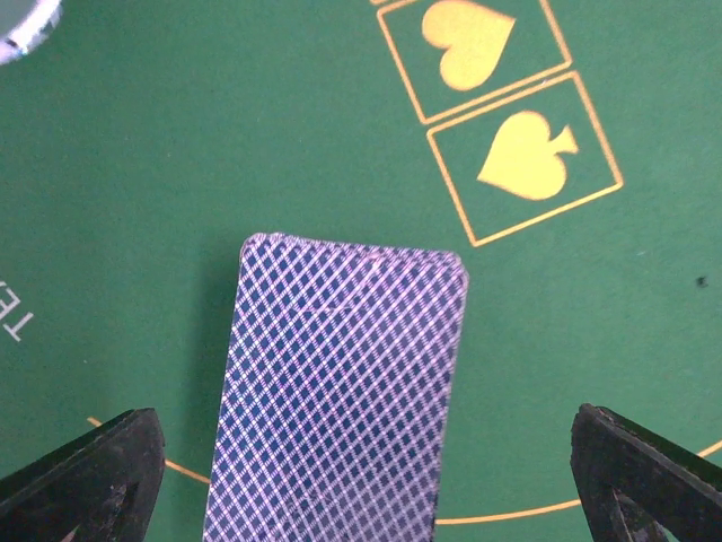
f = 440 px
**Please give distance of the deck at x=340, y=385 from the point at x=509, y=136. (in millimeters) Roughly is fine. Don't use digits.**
One hundred one millimetres.

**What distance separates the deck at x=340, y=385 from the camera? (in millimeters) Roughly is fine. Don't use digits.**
One hundred eighteen millimetres.

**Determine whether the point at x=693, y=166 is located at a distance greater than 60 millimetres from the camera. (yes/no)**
Yes.

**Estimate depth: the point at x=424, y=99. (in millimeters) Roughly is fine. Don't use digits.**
One hundred fifty-one millimetres.

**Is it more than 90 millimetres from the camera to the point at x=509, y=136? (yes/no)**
Yes.

